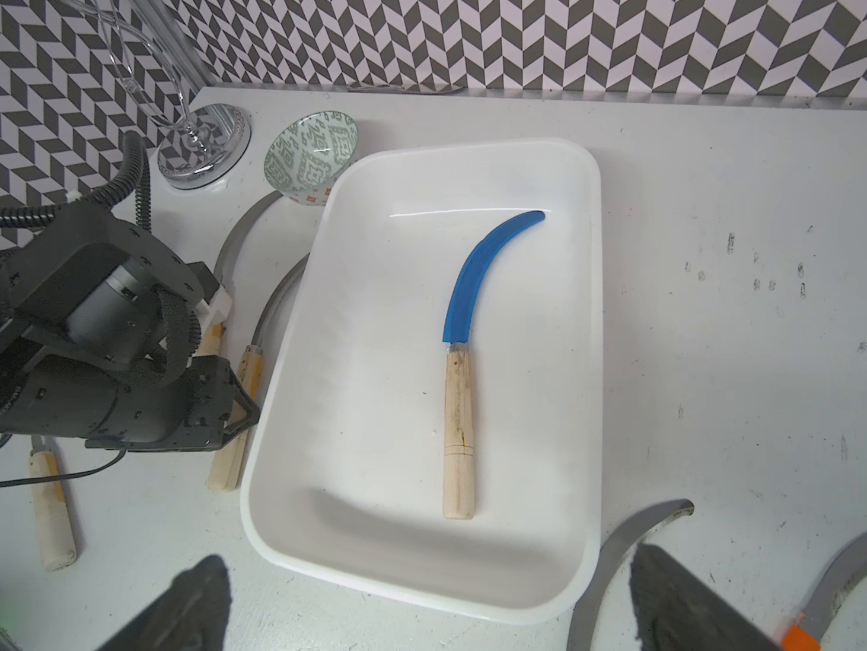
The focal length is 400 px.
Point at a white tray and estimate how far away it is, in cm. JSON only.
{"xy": [341, 498], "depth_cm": 33.4}
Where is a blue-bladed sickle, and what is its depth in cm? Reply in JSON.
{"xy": [459, 498], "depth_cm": 30.0}
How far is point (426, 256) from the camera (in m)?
0.417
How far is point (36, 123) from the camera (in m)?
0.549
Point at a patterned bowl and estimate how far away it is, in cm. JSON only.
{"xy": [313, 149], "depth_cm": 50.3}
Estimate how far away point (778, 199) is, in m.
0.359
